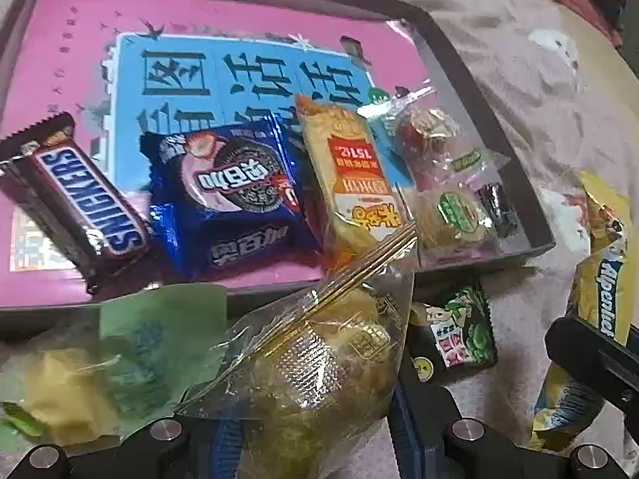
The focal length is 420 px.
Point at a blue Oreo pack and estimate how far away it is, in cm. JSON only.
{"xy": [230, 186], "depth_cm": 15.8}
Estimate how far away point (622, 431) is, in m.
0.228
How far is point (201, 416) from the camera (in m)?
0.079
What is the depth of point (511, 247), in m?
0.229
